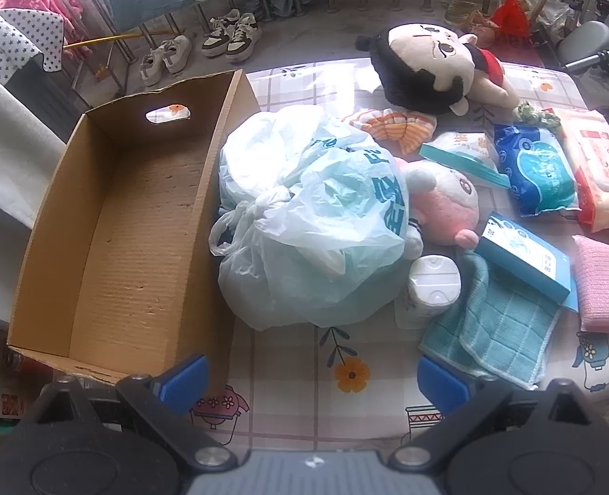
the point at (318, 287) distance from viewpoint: 258 mm
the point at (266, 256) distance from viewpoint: 267 mm
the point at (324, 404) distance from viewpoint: 315 mm
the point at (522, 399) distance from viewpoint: 75 mm
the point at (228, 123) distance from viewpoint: 348 mm
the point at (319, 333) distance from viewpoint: 344 mm
